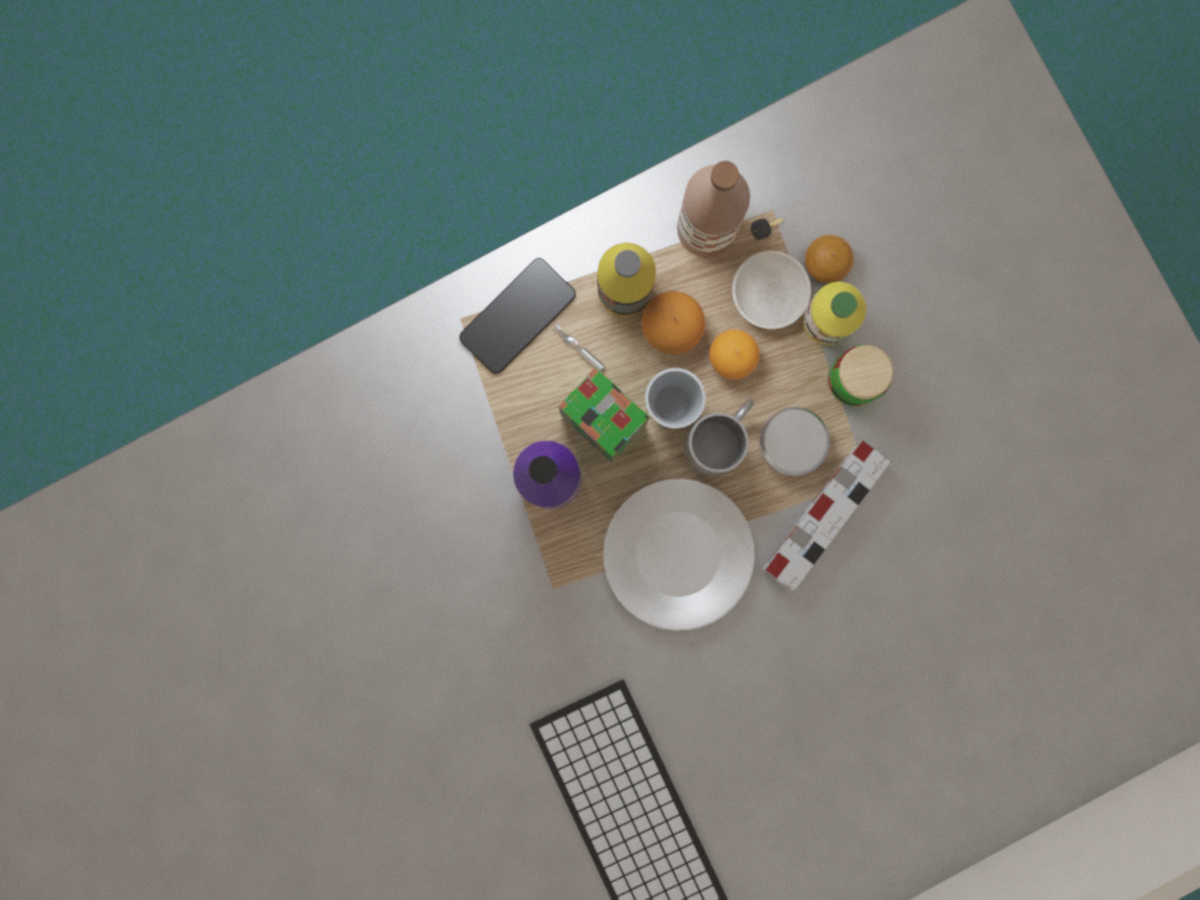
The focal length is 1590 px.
Give the depth of the phone located at (x=517, y=315) relative to the camera. Measure in metres.
2.00 metres.
For this image, determine the depth of the bottle located at (x=834, y=313). Measure in metres.
1.88 metres.
How far would I have to move to get from the plate located at (x=678, y=554) to the bottle located at (x=834, y=313) in a straight line? Measure in metres.
0.36 metres.
Where along the depth axis is the mug located at (x=718, y=442), counting from the camera? Measure in metres.
1.99 metres.
The mug located at (x=718, y=442) and point (x=1108, y=462): distance? Measure in metres.
0.49 metres.
Depth reading at the plate located at (x=678, y=554)? Measure in metres.
1.98 metres.
